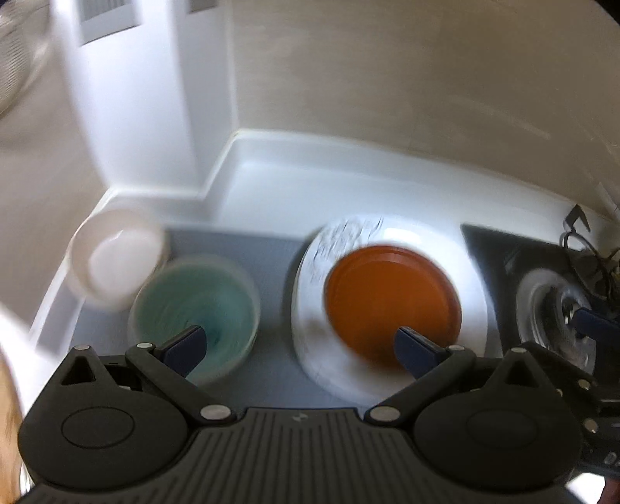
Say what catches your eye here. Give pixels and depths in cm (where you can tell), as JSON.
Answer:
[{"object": "larger white plate", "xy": [471, 279], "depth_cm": 30.1}, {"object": "small white bowl", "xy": [116, 259], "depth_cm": 30.8}, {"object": "clear glass bowl", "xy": [558, 318]}, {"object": "grey mat", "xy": [271, 279], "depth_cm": 32.1}, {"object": "round orange plate", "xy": [391, 306], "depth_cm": 30.0}, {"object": "pale green bowl", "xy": [193, 310], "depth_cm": 28.3}]

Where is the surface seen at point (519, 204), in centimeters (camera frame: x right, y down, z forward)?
(41.4, -10.1, 44.4)

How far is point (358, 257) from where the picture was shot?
1.076ft

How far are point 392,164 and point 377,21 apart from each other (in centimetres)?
22.8

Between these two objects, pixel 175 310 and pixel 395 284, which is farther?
pixel 395 284

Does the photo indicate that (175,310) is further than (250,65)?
No

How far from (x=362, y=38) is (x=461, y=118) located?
0.191 metres

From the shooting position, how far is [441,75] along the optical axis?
0.310m

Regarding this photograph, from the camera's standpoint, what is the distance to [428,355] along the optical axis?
0.334 feet

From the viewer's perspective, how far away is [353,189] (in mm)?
434

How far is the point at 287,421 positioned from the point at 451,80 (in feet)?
1.421

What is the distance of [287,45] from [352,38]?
0.085 m

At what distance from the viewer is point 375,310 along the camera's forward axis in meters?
0.297

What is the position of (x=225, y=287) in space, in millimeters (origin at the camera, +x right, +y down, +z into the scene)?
(-80, 31, 280)

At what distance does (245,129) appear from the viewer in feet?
1.379

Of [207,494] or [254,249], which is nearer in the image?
[207,494]

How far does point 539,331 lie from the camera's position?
0.952 feet

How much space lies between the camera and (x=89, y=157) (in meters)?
0.276
